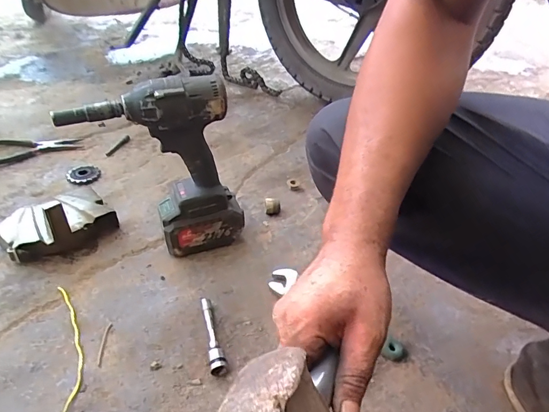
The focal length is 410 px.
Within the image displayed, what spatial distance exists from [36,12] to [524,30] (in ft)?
5.961

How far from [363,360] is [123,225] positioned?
519 mm

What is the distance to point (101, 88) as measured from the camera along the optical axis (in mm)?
1155

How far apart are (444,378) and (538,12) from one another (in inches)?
61.39

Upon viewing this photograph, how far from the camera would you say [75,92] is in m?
1.131

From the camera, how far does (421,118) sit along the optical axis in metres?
0.355

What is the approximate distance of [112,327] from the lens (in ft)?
1.730

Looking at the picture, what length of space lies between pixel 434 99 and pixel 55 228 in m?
0.539

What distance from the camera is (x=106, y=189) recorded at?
0.764 metres

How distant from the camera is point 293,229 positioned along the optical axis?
68.4 centimetres

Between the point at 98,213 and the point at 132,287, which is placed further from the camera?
the point at 98,213

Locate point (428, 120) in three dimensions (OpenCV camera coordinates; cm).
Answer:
(13.6, -7.6, 35.9)

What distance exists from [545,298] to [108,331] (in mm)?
515

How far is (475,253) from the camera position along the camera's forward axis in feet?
1.462

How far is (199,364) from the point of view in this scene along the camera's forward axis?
48.9cm

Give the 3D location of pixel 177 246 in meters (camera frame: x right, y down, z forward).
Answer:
(-0.145, 0.061, 0.606)

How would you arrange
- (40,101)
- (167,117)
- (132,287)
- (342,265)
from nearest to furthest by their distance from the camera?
1. (342,265)
2. (167,117)
3. (132,287)
4. (40,101)

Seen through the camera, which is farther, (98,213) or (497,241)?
(98,213)

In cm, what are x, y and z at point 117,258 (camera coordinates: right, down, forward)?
(-24.4, 8.1, 62.7)

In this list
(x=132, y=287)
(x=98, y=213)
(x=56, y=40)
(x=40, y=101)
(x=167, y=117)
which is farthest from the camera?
(x=56, y=40)

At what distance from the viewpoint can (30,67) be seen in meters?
1.253

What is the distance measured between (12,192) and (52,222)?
0.233 meters

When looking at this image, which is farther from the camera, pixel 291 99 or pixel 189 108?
pixel 291 99
